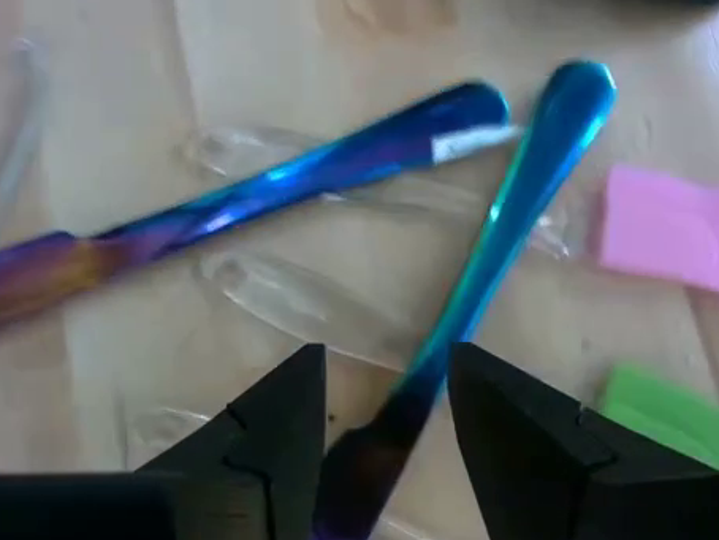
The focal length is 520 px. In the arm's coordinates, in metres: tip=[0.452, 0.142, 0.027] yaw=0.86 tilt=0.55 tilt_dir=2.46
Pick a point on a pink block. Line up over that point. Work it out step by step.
Pink block: pixel (702, 236)
Where the gripper would land: (391, 373)
Error right in the picture ≈ 0.092 m
Error up in the picture ≈ 0.039 m
Picture right, in the arm's axes = (cos(yaw), sin(yaw)) = (cos(0.86), sin(0.86)) = (0.652, 0.758)
Picture up, in the arm's axes = (-sin(yaw), cos(yaw)) = (-0.758, 0.652)
Move = error right × picture right + error up × picture up = 0.092 × (0.652, 0.758) + 0.039 × (-0.758, 0.652) = (0.030, 0.095) m
Goal = tip + move = (0.452, 0.142) + (0.030, 0.095) = (0.482, 0.237) m
Distance to move = √(0.030² + 0.095²) = 0.100 m
Lined up to begin with (within 0.02 m)? 0.100 ≥ 0.02, so no
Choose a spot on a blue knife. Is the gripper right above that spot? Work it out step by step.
Blue knife: pixel (480, 270)
Where the gripper would land: (391, 373)
Error right in the picture ≈ 0.025 m
Error up in the picture ≈ 0.029 m
Picture right, in the arm's axes = (cos(yaw), sin(yaw)) = (cos(0.86), sin(0.86)) = (0.652, 0.758)
Picture up, in the arm's axes = (-sin(yaw), cos(yaw)) = (-0.758, 0.652)
Move = error right × picture right + error up × picture up = 0.025 × (0.652, 0.758) + 0.029 × (-0.758, 0.652) = (-0.006, 0.038) m
Goal = tip + move = (0.452, 0.142) + (-0.006, 0.038) = (0.446, 0.180) m
Distance to move = √((-0.006)² + 0.038²) = 0.038 m
Lined up (within 0.02 m)? 0.038 ≥ 0.02, so no
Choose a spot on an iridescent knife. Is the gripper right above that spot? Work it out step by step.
Iridescent knife: pixel (181, 214)
Where the gripper would land: (391, 373)
Error right in the picture ≈ -0.059 m
Error up in the picture ≈ 0.044 m
Picture right, in the arm's axes = (cos(yaw), sin(yaw)) = (cos(0.86), sin(0.86)) = (0.652, 0.758)
Picture up, in the arm's axes = (-sin(yaw), cos(yaw)) = (-0.758, 0.652)
Move = error right × picture right + error up × picture up = -0.059 × (0.652, 0.758) + 0.044 × (-0.758, 0.652) = (-0.072, -0.016) m
Goal = tip + move = (0.452, 0.142) + (-0.072, -0.016) = (0.380, 0.126) m
Distance to move = √((-0.072)² + (-0.016)²) = 0.074 m
Lined up (within 0.02 m)? 0.074 ≥ 0.02, so no
